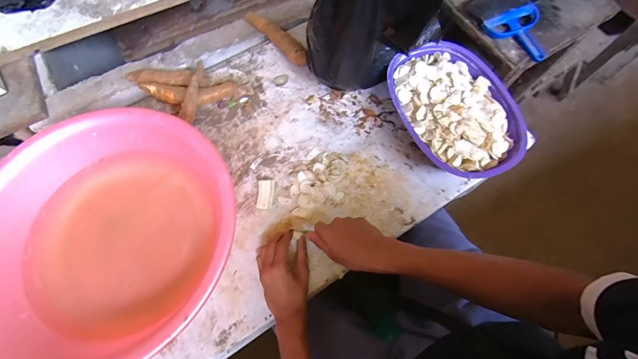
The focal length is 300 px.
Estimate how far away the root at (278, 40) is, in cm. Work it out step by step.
Edges: (248, 12), (307, 65)
True size ≈ 18.7 cm
Apparent size = √((307 − 248)² + (65 − 12)²) = 79 px
Depth = focal length × true size / apparent size = 300 × 18.7 / 79 = 71.0 cm
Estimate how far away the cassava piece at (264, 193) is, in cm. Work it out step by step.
Edges: (267, 180), (264, 209)
True size ≈ 5.8 cm
Apparent size = √((267 − 264)² + (209 − 180)²) = 29 px
Depth = focal length × true size / apparent size = 300 × 5.8 / 29 = 60.0 cm
